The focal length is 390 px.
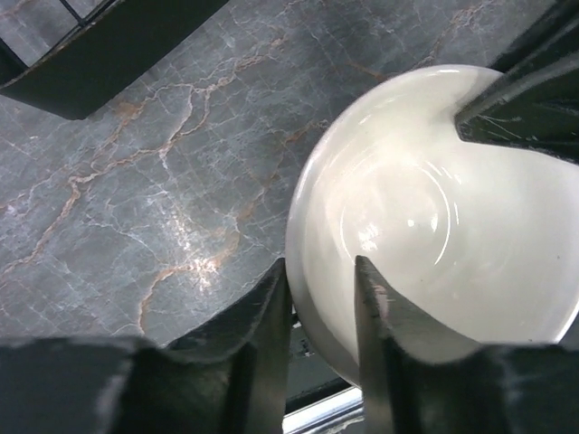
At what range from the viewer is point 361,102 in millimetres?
119

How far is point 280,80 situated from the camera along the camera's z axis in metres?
0.213

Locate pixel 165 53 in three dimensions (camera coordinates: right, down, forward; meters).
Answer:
(-0.057, -0.075, 0.185)

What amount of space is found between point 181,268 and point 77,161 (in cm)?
7.7

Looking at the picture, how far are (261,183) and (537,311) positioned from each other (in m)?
0.144

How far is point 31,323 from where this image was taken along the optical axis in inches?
8.64

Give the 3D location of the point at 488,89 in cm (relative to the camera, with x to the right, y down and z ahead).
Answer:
(6.5, -4.2, 12.1)

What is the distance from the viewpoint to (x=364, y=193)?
159 mm

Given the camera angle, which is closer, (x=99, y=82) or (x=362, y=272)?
(x=362, y=272)

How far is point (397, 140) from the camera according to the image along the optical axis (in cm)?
14.8

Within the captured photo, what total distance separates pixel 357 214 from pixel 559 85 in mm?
83

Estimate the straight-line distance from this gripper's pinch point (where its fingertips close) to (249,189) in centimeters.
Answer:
8.3

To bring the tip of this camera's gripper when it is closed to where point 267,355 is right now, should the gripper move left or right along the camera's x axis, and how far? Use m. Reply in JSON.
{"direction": "left", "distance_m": 0.017}

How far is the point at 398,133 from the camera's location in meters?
0.144

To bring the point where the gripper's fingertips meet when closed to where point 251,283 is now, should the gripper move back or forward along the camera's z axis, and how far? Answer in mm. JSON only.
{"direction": "forward", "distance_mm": 71}

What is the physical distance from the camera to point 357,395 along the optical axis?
0.734 feet

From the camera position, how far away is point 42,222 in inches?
8.51

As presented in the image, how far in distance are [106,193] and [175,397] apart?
195mm

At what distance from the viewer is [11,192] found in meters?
0.215

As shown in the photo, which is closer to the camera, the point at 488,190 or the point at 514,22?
the point at 488,190

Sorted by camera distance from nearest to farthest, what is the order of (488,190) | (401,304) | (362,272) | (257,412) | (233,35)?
(257,412) → (401,304) → (362,272) → (488,190) → (233,35)

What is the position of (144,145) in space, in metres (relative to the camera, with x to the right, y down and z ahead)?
(-0.076, -0.038, 0.214)

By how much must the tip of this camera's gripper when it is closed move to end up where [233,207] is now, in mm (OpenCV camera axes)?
(-43, -24, 68)

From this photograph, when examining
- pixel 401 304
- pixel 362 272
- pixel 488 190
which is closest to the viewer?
pixel 401 304

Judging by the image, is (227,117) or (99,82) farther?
(227,117)

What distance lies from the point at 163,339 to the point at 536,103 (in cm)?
20.8

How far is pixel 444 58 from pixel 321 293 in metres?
0.161
